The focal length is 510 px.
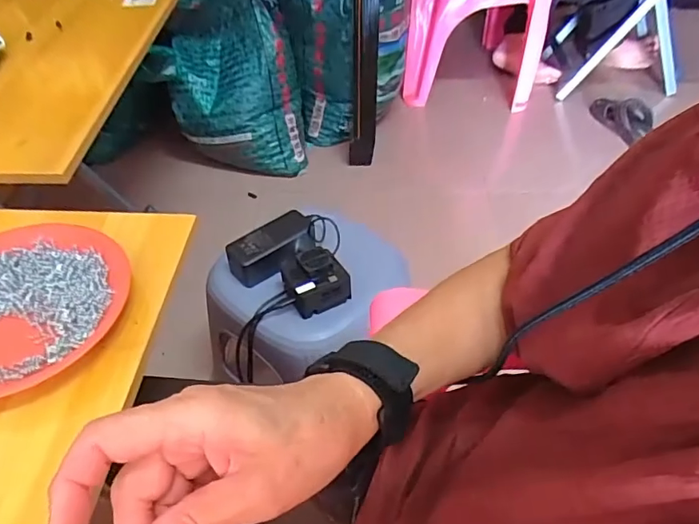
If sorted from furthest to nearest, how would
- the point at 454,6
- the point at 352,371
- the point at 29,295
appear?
the point at 454,6, the point at 29,295, the point at 352,371

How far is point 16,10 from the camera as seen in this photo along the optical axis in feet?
3.36

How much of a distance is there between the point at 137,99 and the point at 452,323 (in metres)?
1.23

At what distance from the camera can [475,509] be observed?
11.01 inches

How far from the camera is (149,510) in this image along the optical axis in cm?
21.4

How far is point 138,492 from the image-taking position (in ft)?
0.70

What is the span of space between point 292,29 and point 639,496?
1.37 metres

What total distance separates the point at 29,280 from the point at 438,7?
1435 millimetres

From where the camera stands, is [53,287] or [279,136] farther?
[279,136]

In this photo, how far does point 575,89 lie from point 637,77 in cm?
28.1

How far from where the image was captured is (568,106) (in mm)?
1732

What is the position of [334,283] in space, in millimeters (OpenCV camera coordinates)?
(-22, 32, 689)

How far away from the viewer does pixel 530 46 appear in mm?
1588

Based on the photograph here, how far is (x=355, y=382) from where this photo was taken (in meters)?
0.26

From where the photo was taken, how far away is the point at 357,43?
1321 mm

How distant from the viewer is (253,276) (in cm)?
74.7

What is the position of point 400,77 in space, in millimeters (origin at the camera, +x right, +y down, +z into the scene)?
(138, -510, 1494)

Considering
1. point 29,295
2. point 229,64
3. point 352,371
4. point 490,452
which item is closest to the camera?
point 352,371

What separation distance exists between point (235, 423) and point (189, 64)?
1.29m

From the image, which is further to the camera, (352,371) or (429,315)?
(429,315)

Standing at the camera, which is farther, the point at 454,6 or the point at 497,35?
the point at 497,35

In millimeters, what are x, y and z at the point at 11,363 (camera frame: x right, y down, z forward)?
(-283, 85, 407)

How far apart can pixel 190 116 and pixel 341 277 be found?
2.903ft
